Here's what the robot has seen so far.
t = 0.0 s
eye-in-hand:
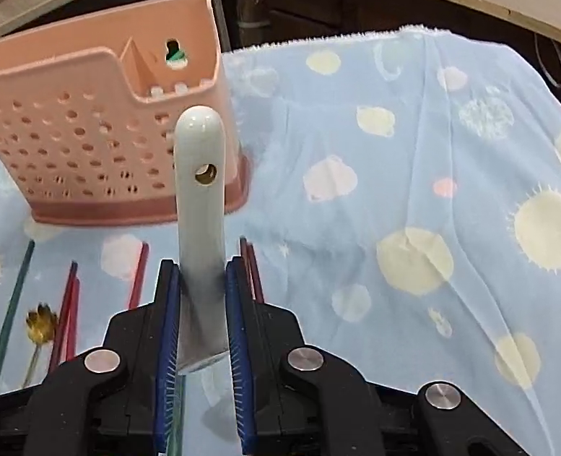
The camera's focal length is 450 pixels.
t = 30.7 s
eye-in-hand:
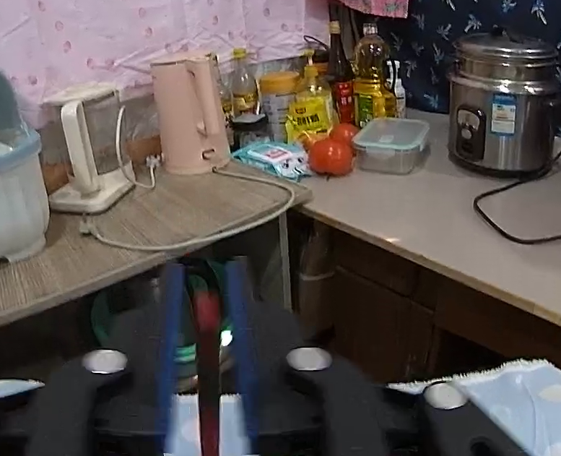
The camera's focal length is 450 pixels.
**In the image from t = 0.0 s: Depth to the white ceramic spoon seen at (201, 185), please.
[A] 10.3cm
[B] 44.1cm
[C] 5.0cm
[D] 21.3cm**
A

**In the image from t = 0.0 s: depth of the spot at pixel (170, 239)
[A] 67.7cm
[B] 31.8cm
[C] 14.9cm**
B

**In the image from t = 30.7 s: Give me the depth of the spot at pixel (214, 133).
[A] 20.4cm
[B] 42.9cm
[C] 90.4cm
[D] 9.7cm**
C

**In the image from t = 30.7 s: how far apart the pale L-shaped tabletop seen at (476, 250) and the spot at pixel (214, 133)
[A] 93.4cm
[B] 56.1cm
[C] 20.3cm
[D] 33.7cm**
B

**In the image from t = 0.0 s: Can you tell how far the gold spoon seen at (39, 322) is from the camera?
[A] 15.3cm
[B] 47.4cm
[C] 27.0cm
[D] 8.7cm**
C

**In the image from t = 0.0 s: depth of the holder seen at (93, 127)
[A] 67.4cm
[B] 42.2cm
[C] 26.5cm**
C

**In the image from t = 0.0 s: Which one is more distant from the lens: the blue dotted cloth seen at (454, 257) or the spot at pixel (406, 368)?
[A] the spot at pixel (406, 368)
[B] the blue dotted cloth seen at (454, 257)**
B

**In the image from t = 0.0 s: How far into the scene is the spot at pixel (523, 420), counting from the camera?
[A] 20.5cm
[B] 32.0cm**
A

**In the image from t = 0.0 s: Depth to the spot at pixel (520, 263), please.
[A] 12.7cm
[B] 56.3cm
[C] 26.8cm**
C

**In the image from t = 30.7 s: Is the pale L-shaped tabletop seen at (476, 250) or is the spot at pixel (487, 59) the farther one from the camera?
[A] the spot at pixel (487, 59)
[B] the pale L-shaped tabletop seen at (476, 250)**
A

